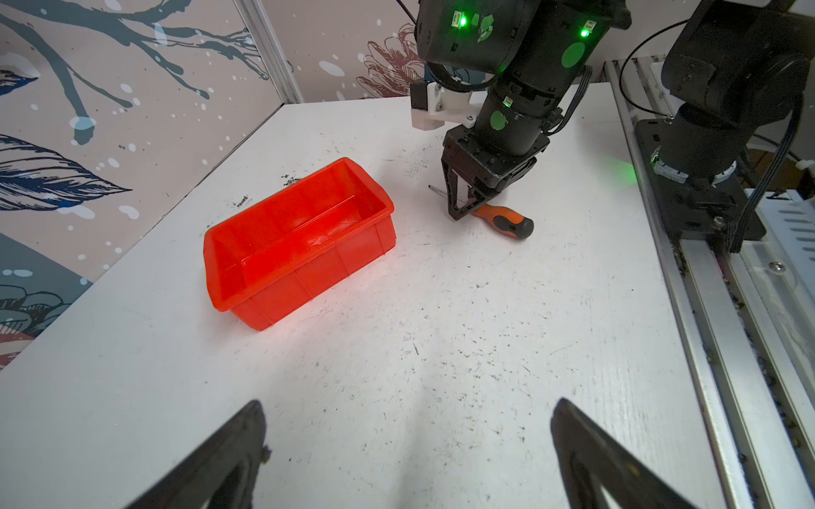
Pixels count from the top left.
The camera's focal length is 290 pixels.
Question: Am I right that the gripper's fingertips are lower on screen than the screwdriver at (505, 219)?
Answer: yes

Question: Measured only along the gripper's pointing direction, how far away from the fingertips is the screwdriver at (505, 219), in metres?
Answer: 0.226 m

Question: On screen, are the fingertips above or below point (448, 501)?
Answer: above

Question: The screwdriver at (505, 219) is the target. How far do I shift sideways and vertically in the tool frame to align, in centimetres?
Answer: right 10.8 cm; down 2.4 cm

